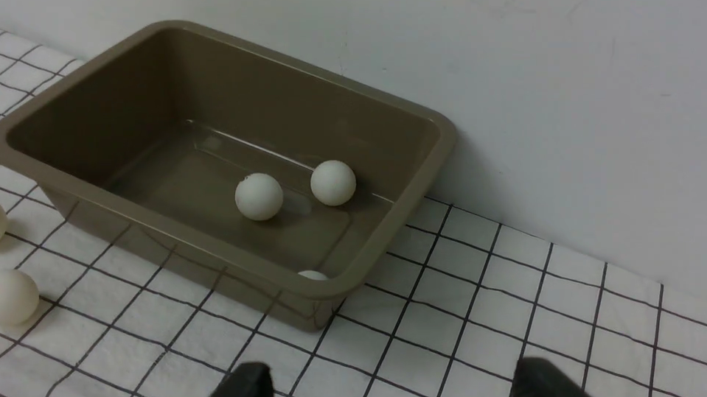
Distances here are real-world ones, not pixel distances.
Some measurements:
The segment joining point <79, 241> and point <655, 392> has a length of 457 mm.
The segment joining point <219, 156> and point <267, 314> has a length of 191 mm.
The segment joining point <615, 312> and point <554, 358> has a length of 77 mm.
